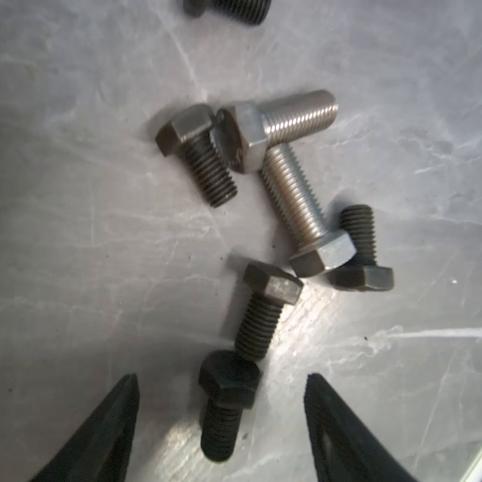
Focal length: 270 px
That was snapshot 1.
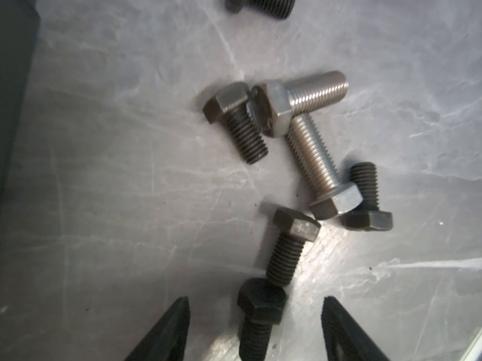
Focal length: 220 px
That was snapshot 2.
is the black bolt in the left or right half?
right
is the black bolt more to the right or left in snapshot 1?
right
